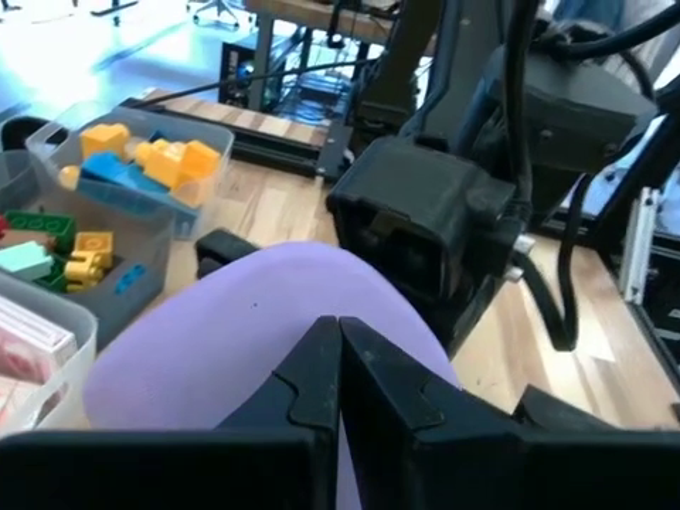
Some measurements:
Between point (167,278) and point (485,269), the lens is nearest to point (485,269).
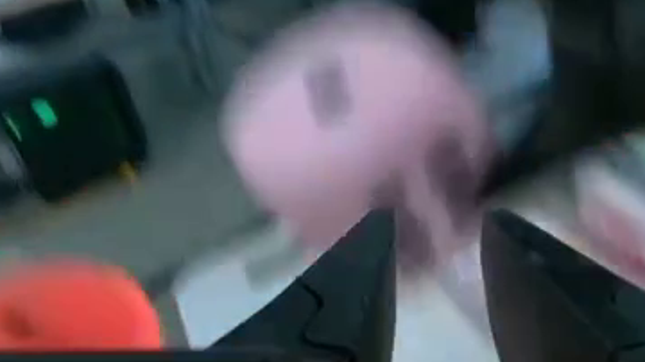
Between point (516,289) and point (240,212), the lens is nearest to point (516,289).
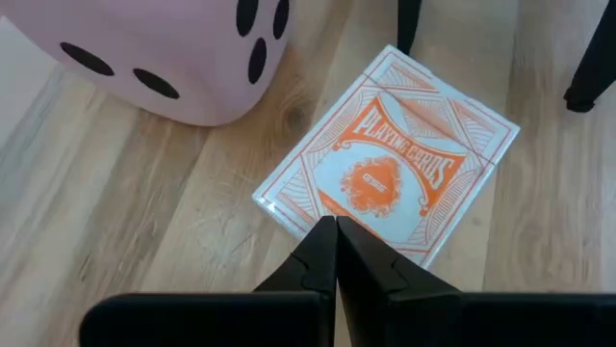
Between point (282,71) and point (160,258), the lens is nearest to point (160,258).
